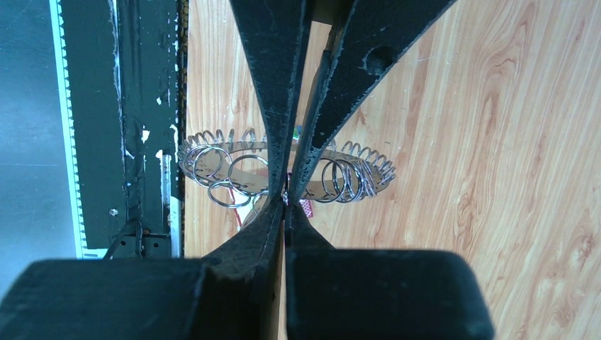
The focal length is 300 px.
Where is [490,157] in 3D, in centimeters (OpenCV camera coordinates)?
(24.5, -1.4, 38.4)

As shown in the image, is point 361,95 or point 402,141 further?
point 402,141

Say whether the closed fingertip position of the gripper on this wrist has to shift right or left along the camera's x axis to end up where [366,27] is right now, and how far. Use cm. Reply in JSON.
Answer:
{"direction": "right", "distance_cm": 2.2}

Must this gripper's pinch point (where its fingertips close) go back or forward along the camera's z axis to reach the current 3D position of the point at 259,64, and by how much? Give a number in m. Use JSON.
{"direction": "back", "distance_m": 0.065}

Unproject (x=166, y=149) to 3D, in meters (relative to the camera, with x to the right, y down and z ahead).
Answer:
(-0.156, -0.023, 0.360)

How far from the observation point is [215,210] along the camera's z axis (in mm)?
382

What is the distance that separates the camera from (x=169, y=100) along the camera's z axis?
1.135ft

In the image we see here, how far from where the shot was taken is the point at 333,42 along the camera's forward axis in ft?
0.263

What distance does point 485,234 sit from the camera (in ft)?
1.353

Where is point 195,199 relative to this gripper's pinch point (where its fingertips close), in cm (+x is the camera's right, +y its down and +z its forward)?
(-12.1, 2.1, 22.8)

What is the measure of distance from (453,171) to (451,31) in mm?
166

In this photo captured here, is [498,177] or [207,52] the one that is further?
[498,177]

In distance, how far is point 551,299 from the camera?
447 millimetres

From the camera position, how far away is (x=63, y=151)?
0.352 metres

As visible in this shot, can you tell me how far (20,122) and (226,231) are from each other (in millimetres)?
265

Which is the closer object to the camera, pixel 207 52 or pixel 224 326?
pixel 224 326

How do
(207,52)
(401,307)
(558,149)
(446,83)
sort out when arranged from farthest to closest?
(558,149) > (446,83) > (207,52) > (401,307)

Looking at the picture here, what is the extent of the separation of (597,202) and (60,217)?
2.302 ft

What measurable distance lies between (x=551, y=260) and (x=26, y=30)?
2.336ft

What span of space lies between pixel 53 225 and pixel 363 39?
1.485 ft

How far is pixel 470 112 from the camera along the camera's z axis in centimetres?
36.7

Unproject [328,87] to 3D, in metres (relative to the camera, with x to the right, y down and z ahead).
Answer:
(0.009, -0.023, 0.087)

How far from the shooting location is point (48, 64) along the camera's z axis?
1.070ft

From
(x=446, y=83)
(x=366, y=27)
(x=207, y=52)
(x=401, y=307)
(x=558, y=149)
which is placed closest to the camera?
(x=401, y=307)

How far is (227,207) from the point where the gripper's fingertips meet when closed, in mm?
247

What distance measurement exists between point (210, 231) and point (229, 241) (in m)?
0.314

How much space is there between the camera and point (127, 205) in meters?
0.370
